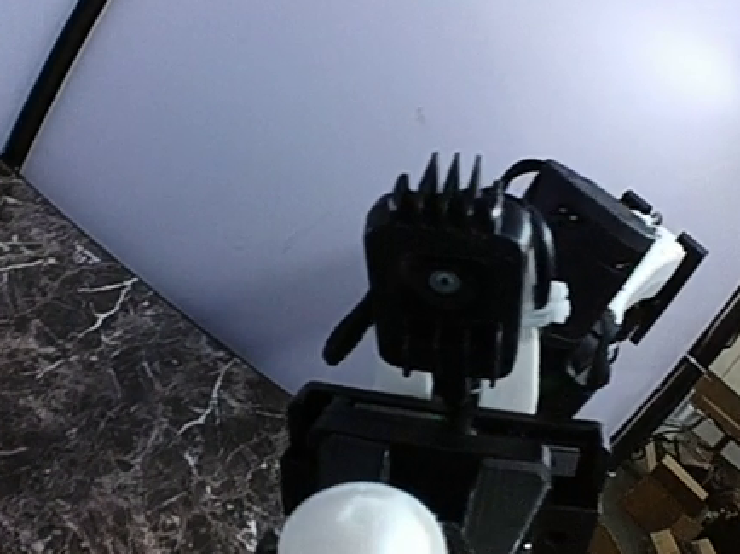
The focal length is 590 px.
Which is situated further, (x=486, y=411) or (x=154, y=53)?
(x=154, y=53)

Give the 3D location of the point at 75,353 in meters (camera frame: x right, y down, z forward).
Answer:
(-0.306, 0.084, 0.556)

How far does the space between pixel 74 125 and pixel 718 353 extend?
3.311ft

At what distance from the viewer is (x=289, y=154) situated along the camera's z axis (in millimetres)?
761

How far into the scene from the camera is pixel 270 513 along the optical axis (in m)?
0.553

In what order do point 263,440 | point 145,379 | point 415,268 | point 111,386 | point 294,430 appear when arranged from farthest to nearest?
1. point 263,440
2. point 145,379
3. point 111,386
4. point 294,430
5. point 415,268

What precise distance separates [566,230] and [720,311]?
66.7cm

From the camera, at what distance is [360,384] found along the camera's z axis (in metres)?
0.824

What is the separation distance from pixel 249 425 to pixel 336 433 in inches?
20.65

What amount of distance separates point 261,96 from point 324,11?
142 mm

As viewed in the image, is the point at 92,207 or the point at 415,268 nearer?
the point at 415,268

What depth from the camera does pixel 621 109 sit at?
685 millimetres

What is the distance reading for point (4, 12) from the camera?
1.975 ft

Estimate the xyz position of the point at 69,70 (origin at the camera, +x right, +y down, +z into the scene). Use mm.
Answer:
(-463, -313, 780)

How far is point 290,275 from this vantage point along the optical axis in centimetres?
80.0

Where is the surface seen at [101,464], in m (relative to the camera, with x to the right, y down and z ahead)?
(-0.236, 0.169, 0.464)

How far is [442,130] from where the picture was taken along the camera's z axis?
726 millimetres

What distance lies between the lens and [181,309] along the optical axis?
83.9cm

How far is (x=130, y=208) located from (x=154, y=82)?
19.0cm

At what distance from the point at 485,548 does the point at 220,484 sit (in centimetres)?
46.9

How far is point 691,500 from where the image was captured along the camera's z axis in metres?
3.058

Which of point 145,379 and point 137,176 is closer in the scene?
point 145,379

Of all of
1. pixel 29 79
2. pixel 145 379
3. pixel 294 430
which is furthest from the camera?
pixel 29 79
